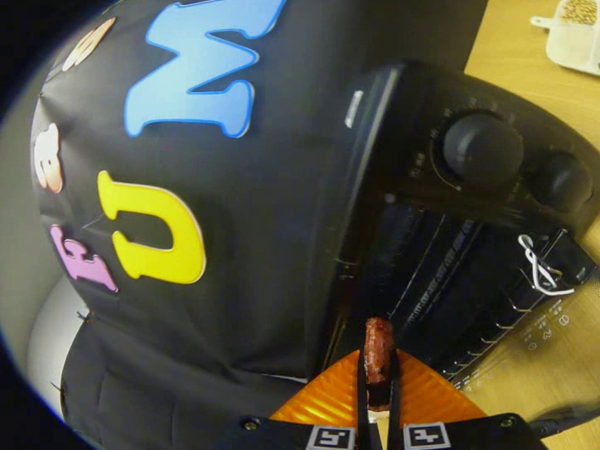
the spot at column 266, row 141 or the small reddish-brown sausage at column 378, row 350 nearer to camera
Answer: That's the small reddish-brown sausage at column 378, row 350.
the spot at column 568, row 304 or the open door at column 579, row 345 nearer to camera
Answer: That's the open door at column 579, row 345.
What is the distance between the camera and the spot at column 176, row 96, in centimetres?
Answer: Close to 39.1 centimetres.
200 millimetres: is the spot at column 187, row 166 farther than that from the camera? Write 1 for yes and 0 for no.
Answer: 1
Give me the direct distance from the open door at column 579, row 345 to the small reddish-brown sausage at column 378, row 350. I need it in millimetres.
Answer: Around 185 millimetres.
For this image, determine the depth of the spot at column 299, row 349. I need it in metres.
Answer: Roughly 0.732 metres.
